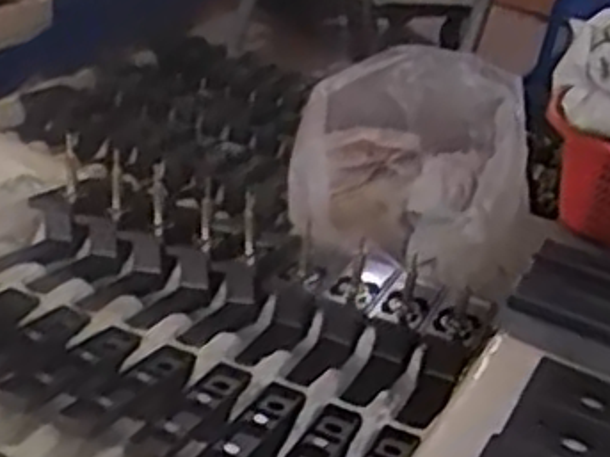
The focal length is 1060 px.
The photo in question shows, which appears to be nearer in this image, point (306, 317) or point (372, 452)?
point (372, 452)

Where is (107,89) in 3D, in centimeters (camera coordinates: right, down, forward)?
(-29.9, -20.9, 165.8)

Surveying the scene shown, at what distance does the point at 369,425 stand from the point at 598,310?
0.200m

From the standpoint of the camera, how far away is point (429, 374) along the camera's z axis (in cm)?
90.2

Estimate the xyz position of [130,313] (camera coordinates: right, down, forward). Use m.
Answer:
(-0.144, 0.071, 0.889)

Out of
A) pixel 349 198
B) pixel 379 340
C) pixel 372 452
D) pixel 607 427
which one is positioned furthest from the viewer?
pixel 349 198

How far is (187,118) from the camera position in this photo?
64.52 inches

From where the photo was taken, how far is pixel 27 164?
1.430 m

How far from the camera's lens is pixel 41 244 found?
3.314 ft

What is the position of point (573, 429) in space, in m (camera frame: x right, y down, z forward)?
(0.152, 0.113, 0.587)

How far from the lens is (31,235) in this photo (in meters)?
1.029

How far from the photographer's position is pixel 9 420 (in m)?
0.733

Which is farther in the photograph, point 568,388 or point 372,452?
point 372,452

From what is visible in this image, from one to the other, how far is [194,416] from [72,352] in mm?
134

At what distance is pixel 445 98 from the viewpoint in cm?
143.6

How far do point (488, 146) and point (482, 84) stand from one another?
8.0cm

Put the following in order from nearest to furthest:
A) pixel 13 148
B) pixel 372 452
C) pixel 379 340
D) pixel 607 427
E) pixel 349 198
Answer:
1. pixel 607 427
2. pixel 372 452
3. pixel 379 340
4. pixel 349 198
5. pixel 13 148

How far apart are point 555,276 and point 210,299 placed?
335mm

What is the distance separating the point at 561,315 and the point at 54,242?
19.96 inches

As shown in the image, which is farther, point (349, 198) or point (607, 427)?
point (349, 198)

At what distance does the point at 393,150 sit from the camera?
128.7 cm

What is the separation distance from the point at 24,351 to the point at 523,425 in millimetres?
413

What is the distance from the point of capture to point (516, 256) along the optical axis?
4.283 feet
